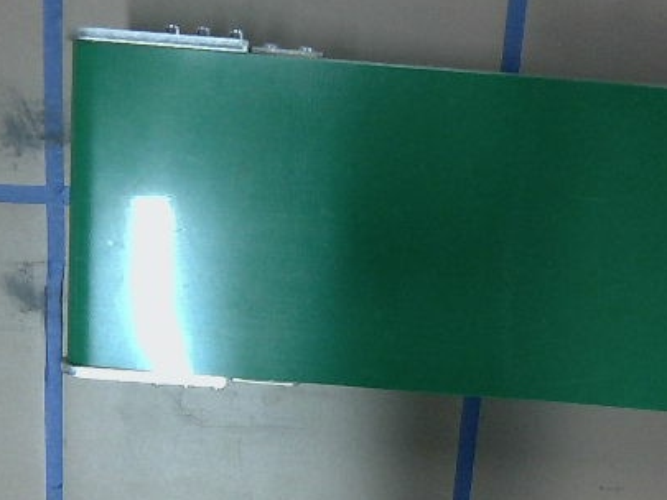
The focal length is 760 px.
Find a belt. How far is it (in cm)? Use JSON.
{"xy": [440, 231], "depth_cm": 35.5}
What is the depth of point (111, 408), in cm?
44.0
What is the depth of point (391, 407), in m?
0.438
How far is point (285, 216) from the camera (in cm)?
35.4
